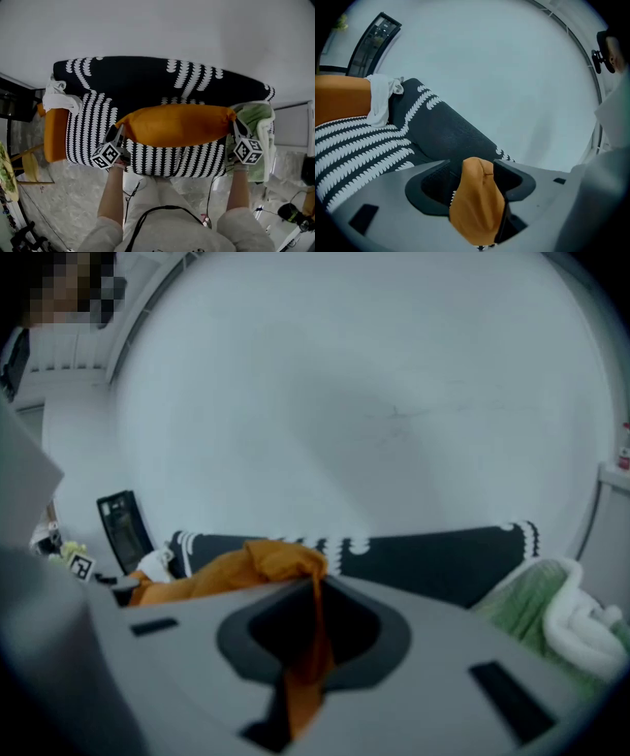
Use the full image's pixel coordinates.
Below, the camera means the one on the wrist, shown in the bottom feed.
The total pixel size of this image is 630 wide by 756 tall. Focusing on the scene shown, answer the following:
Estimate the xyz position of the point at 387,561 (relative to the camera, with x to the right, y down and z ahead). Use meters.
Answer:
(0.168, 0.136, 0.335)

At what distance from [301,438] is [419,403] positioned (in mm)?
292

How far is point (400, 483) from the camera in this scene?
0.34 metres

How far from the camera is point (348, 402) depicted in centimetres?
31.4

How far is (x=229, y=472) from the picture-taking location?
0.49 metres

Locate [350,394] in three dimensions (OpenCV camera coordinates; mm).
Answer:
(82, -253, 306)

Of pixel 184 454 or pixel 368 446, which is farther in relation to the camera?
pixel 184 454

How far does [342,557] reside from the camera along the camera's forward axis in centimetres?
37.0

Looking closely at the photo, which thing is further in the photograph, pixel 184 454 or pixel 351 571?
pixel 184 454

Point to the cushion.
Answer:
[311, 654]

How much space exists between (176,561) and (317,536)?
0.83 metres

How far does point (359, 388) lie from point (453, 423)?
227 millimetres

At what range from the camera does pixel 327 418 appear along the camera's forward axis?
1.120ft

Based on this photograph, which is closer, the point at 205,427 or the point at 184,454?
the point at 205,427

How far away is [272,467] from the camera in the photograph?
0.43m

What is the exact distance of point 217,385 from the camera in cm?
40.6

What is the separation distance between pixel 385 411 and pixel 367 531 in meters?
0.30

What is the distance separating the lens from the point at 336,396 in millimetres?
317
